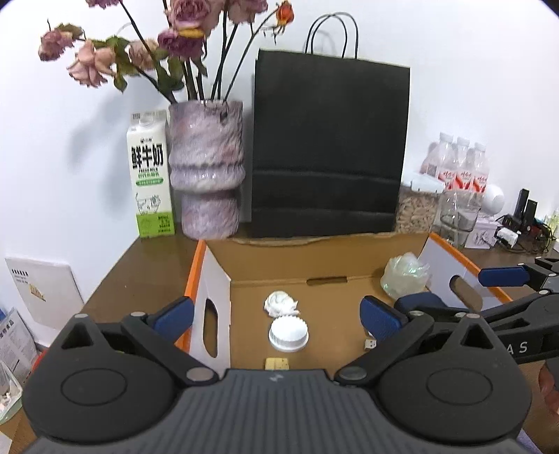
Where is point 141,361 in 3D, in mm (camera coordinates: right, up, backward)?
(-37, -35, -58)

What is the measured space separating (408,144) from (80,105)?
0.763 metres

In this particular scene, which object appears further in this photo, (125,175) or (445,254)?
(125,175)

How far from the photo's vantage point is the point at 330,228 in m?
0.451

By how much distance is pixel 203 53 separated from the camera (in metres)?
0.282

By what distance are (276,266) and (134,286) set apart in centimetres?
20.5

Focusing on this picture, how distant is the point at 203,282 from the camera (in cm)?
25.2

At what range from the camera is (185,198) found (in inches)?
17.13

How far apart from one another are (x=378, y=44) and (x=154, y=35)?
46.4 centimetres

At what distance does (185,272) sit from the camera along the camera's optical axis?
0.369 m

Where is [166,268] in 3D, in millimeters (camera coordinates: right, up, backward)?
(-173, -53, -377)

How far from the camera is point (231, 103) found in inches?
14.44

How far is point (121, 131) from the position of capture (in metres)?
0.466

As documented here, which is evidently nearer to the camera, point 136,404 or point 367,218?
point 136,404

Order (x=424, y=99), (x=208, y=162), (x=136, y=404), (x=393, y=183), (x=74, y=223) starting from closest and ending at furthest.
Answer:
1. (x=136, y=404)
2. (x=208, y=162)
3. (x=393, y=183)
4. (x=424, y=99)
5. (x=74, y=223)

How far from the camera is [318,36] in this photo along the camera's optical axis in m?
0.401

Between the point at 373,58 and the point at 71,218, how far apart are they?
0.826 metres

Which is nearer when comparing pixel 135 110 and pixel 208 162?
pixel 208 162

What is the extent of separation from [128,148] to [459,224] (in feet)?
2.133

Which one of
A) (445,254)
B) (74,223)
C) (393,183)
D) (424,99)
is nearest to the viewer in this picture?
(445,254)

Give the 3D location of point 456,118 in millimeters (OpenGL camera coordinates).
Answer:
(421, 272, -463)

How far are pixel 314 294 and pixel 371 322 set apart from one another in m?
0.213

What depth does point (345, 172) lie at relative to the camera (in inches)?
16.30
